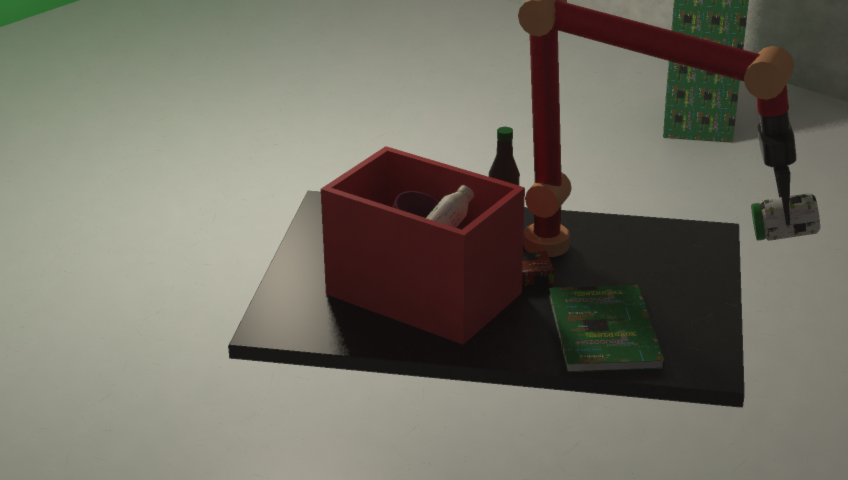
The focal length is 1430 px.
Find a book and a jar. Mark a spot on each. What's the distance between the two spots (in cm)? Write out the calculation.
Book: pixel (605, 329), depth ≈ 249.6 cm
Jar: pixel (775, 218), depth ≈ 249.2 cm
Difference in the image plane ≈ 35.3 cm
Depth difference = 249.6 − 249.2 = 0.4 cm
Straight-line distance = √(difference in the image plane² + depth difference²) = √(35.3² + 0.4²) = 35.3 cm
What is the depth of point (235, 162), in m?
4.466
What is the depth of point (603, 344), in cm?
245.6
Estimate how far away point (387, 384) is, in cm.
345.0
